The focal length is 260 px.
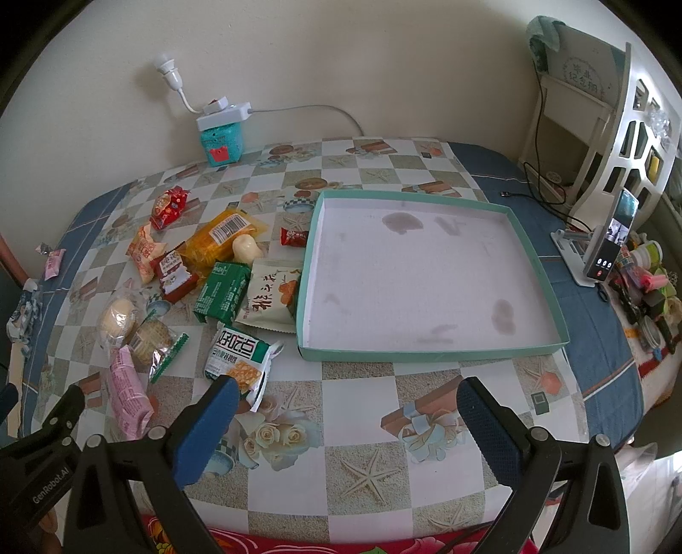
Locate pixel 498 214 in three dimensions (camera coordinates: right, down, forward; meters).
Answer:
(0.237, -0.134, 0.344)

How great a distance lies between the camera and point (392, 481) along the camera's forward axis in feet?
0.565

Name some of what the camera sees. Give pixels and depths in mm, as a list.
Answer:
- shallow teal tray (431, 356): 224 mm
- white-and-green cracker packet (239, 360): 212 mm
- stand (567, 257): 316 mm

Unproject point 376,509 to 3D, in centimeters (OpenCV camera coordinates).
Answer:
(2.4, 16.5, 15.8)

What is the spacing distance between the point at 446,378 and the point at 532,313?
0.488ft

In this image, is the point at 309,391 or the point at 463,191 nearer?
the point at 309,391

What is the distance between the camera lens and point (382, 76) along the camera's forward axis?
1.314 ft

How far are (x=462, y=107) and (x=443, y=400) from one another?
628 millimetres

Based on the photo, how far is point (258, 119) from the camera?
0.456 meters

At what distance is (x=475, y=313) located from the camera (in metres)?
0.263

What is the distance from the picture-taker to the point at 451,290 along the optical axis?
11.05 inches

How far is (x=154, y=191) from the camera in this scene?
0.439 metres

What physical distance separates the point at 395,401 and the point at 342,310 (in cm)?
10.5

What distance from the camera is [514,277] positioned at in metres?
0.291

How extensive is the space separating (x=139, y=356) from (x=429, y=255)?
1.175ft

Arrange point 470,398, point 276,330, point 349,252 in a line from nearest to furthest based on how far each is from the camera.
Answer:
1. point 470,398
2. point 276,330
3. point 349,252

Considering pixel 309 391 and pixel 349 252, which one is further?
pixel 349 252

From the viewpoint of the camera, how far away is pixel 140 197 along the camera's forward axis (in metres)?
0.434
